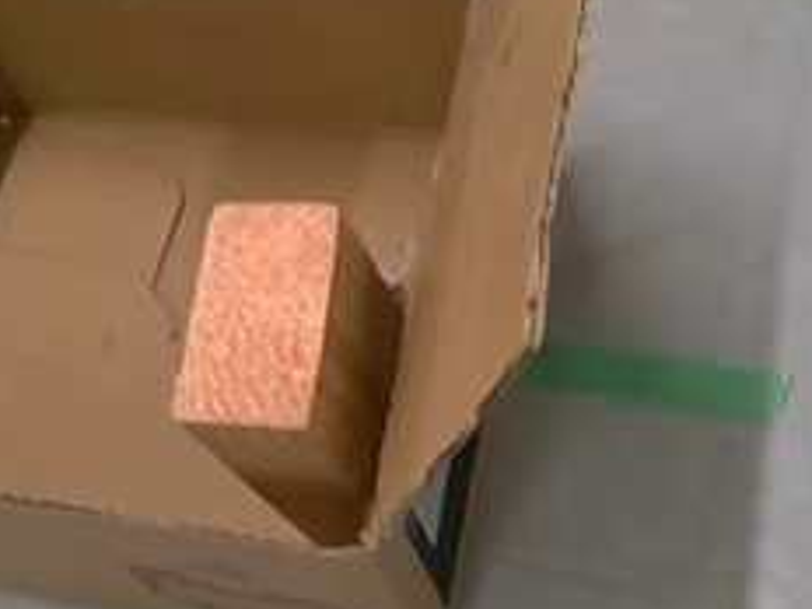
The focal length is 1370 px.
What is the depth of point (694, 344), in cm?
44.6
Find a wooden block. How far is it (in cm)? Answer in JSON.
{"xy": [295, 320], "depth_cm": 33.7}
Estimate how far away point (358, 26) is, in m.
0.462
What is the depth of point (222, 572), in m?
0.373
